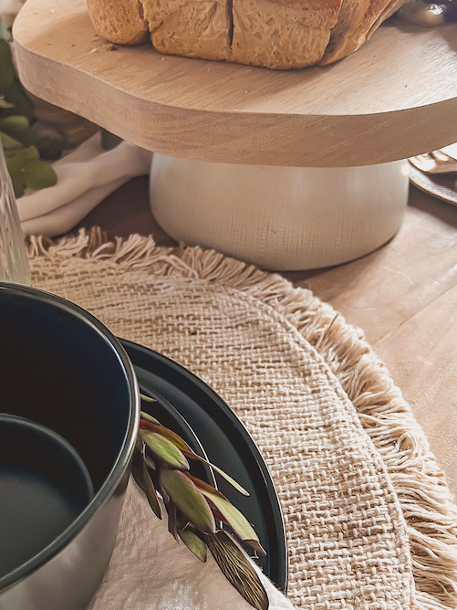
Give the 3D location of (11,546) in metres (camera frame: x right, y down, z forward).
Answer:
(-0.09, 0.10, 0.29)

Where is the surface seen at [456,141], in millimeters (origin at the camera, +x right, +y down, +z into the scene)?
(153, -110, 482)

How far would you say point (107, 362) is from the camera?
0.29 metres

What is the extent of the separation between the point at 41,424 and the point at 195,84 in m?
0.25

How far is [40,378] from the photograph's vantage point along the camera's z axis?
0.34m

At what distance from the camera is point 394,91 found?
46 cm

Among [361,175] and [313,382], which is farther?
[361,175]

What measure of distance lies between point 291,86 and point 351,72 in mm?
47

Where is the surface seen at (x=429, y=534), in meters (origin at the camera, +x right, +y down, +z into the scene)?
(0.10, 0.12, 0.37)

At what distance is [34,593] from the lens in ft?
0.72

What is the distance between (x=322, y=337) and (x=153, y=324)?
11cm

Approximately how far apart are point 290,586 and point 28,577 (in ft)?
0.51

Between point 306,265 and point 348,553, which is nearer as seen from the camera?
point 348,553

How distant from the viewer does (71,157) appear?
64 cm

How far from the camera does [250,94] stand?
46cm

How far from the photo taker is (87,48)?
1.68ft

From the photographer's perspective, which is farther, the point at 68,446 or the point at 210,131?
the point at 210,131

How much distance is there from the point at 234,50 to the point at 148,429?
12.1 inches

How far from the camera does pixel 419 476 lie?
1.26ft

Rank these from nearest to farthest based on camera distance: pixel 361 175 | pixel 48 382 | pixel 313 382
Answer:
pixel 48 382 → pixel 313 382 → pixel 361 175

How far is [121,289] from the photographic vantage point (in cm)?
51

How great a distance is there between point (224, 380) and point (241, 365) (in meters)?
0.02

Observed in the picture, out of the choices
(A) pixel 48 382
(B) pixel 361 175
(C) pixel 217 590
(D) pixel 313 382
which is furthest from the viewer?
(B) pixel 361 175
